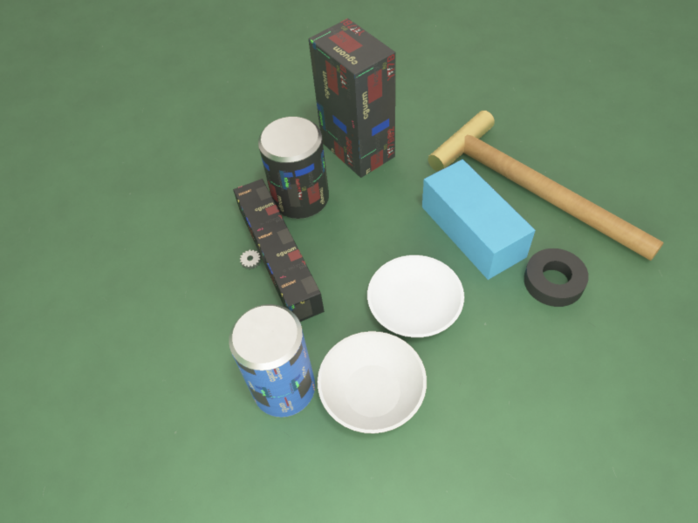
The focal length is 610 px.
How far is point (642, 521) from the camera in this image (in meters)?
0.548

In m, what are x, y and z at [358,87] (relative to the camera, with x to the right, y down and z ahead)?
(0.010, -0.196, 0.685)

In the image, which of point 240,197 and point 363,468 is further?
point 240,197

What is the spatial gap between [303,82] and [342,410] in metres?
0.530

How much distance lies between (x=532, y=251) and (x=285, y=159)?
1.016 ft

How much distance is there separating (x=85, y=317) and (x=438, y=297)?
408 mm

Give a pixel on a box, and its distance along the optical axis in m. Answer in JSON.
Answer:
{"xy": [278, 251], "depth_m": 0.692}

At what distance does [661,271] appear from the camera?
0.697 meters

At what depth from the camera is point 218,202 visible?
795mm

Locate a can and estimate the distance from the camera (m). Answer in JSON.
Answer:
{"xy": [295, 166], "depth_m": 0.690}

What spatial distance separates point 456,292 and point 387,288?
0.256ft

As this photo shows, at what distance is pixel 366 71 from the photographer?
0.676 metres

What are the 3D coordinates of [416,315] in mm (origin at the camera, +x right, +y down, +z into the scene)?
(75, 60, 678)

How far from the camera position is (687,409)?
604mm

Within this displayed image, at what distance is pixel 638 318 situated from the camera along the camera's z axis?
0.664 meters

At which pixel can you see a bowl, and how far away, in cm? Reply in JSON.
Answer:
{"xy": [372, 382], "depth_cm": 63.5}

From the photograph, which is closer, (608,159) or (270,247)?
(270,247)

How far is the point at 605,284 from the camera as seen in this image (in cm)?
69.1

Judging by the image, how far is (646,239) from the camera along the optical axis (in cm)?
69.3

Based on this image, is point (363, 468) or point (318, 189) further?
point (318, 189)
